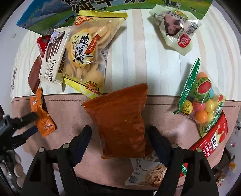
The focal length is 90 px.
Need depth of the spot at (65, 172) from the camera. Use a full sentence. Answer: The estimated depth of the spot at (65, 172) from the camera is 37 mm.
